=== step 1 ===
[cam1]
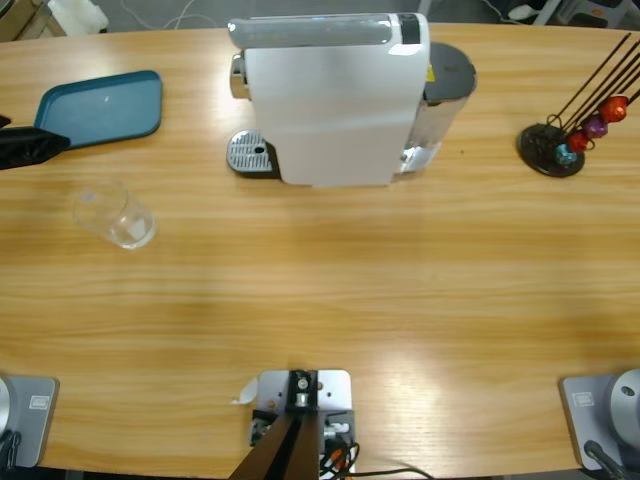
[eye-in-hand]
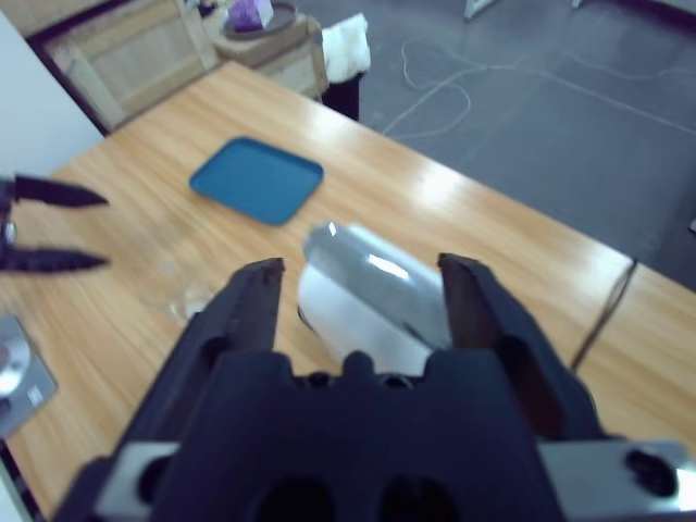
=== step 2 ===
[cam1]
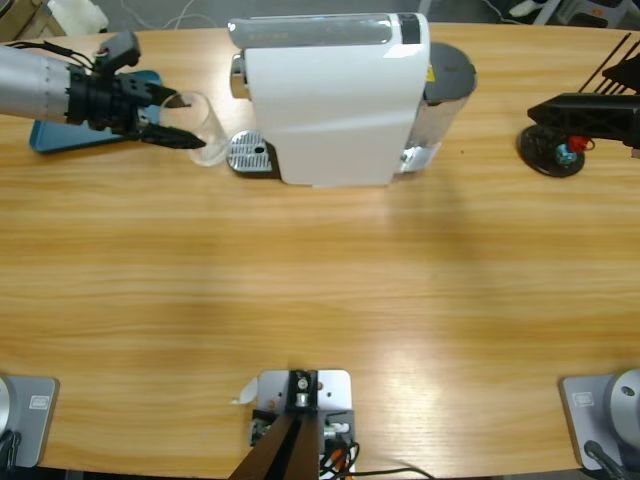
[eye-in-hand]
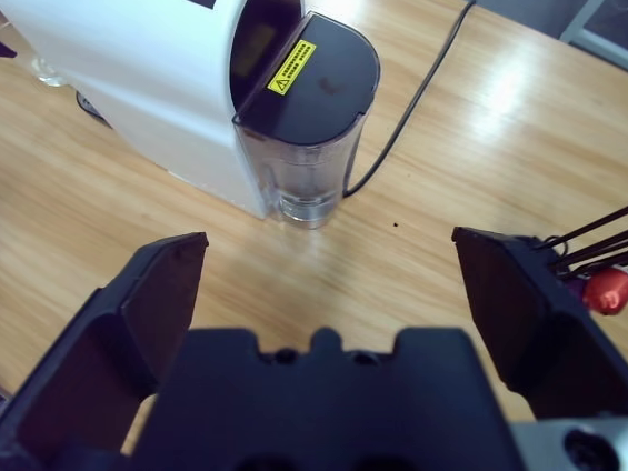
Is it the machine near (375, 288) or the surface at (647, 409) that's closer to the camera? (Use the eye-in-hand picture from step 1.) the machine near (375, 288)
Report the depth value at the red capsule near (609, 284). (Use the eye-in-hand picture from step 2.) roughly 0.214 meters
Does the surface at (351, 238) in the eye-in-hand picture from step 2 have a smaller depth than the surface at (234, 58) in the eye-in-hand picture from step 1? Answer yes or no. yes
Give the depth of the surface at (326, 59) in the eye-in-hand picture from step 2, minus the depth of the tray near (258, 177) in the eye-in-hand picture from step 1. -0.408 meters
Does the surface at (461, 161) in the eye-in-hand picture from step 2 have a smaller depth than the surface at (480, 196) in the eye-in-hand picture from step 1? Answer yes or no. yes
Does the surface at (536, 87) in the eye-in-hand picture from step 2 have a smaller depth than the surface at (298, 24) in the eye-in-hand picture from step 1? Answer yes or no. yes
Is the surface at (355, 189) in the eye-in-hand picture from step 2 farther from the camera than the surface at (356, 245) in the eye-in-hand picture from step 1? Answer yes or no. yes
